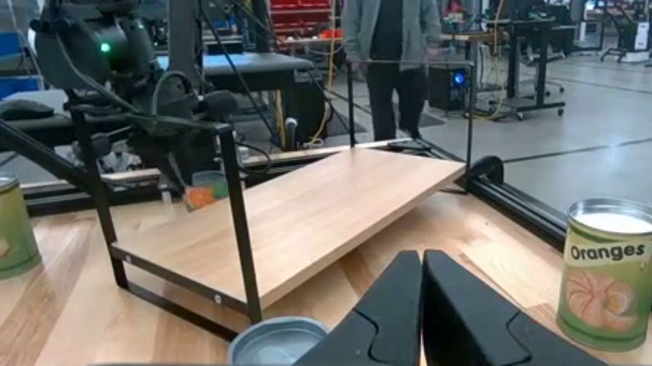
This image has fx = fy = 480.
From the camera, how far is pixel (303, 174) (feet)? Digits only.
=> 1.9
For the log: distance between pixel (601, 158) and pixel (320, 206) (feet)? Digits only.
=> 10.6
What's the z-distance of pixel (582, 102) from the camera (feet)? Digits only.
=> 14.2
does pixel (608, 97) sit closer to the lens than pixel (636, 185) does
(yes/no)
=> No
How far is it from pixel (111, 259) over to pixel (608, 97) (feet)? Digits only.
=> 16.4
